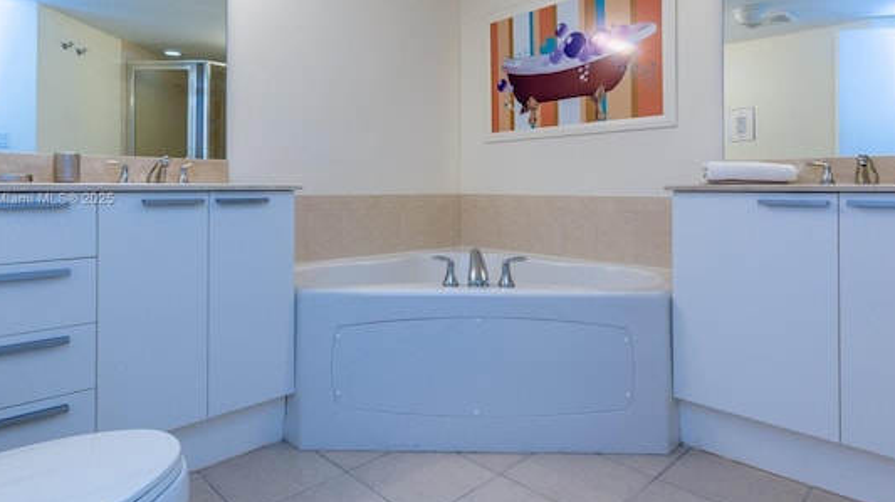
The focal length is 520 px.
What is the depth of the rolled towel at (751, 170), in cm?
178.6
